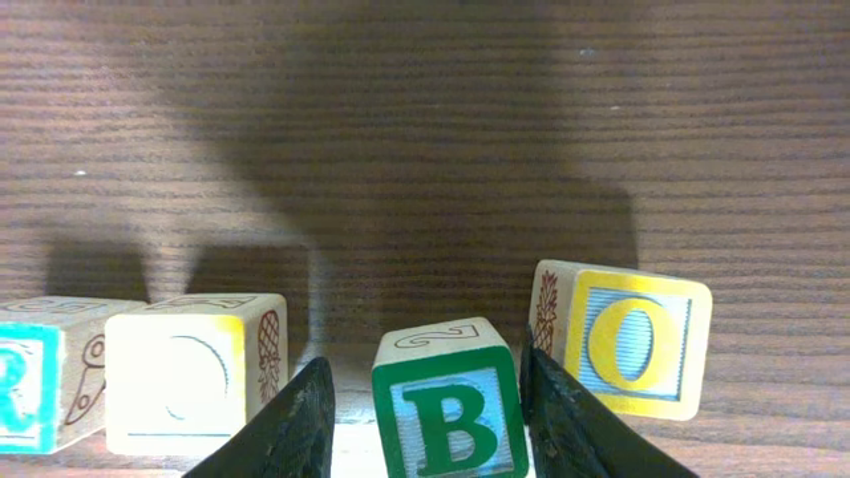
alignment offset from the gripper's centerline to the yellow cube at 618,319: 4.2 cm right, then 1.7 cm up
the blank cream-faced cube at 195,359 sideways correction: 4.7 cm left
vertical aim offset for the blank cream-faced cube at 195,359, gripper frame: 1.0 cm up
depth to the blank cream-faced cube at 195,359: 9.0 cm
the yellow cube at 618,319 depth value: 9.1 cm
